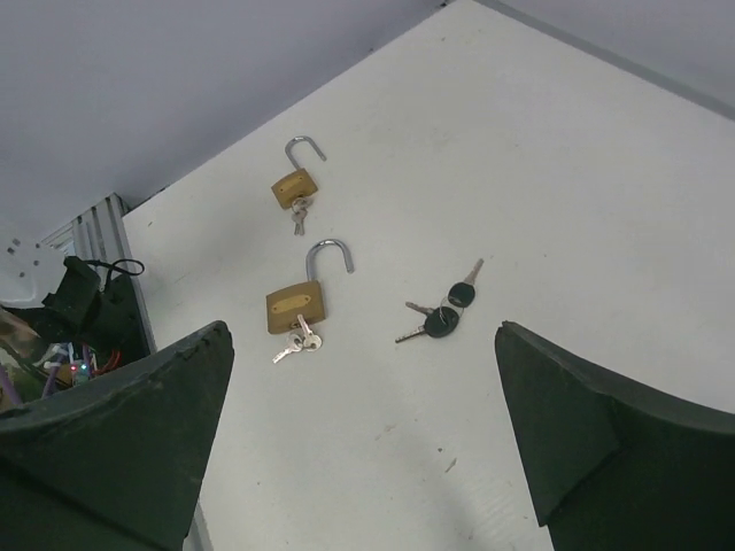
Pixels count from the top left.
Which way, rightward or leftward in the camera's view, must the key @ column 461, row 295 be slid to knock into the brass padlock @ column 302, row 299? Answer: leftward
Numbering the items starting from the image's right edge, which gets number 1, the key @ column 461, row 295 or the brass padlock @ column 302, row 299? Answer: the key
